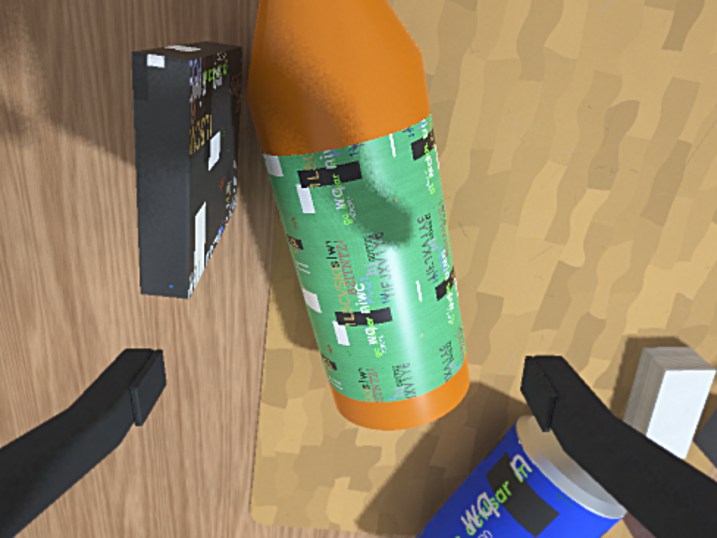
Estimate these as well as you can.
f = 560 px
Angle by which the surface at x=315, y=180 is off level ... 24°
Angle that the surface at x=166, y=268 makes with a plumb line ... 90°
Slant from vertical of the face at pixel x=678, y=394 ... 90°
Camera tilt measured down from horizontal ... 67°
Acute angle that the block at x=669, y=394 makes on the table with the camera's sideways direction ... 90°
